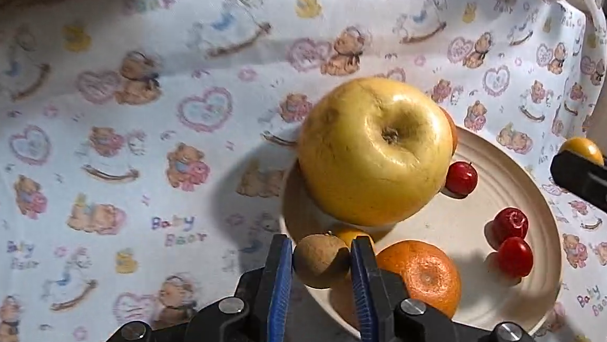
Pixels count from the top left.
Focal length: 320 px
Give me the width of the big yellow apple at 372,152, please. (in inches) That'd be about 3.3 in.
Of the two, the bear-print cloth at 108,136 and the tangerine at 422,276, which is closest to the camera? Should be the tangerine.
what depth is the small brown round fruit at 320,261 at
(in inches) I'd estimate 4.6 in.
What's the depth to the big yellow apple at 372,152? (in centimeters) It's about 15.4 cm away.
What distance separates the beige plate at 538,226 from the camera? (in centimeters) Looks like 19.6 cm.
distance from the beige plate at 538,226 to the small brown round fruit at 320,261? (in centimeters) 18.1 cm
